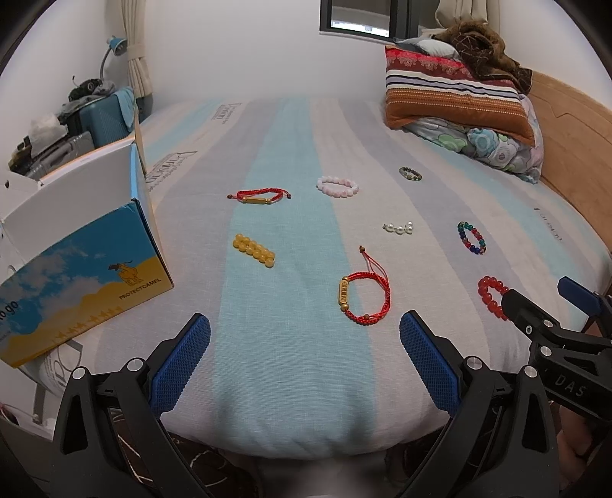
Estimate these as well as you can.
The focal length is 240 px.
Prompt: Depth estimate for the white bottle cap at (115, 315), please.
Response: The camera can't see the white bottle cap from here.

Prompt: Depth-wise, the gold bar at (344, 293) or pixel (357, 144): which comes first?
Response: The gold bar at (344, 293)

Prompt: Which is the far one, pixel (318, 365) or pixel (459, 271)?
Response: Pixel (459, 271)

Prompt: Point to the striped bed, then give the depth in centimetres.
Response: (291, 153), 53.0 centimetres

